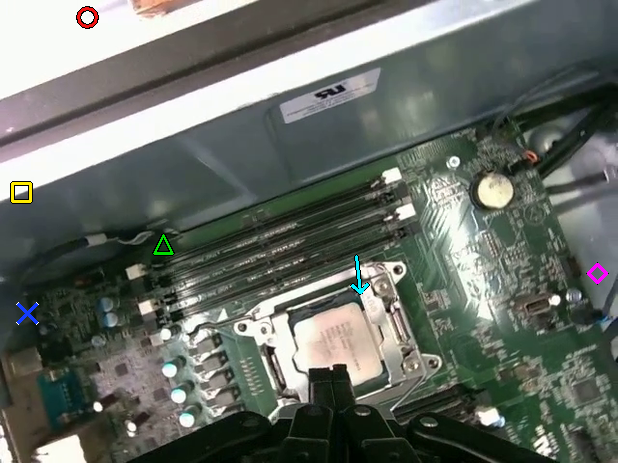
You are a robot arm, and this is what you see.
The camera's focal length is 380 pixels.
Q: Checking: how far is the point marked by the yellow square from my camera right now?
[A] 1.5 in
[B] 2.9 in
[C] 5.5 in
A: [B] 2.9 in
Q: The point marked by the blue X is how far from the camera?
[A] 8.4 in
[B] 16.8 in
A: [A] 8.4 in
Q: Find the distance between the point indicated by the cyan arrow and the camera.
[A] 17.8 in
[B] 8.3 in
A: [B] 8.3 in
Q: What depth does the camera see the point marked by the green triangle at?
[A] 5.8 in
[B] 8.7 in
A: [B] 8.7 in
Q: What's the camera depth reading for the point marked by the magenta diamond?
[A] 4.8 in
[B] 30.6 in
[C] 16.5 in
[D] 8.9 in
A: [D] 8.9 in
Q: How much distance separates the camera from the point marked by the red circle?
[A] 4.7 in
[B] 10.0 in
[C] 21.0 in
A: [B] 10.0 in
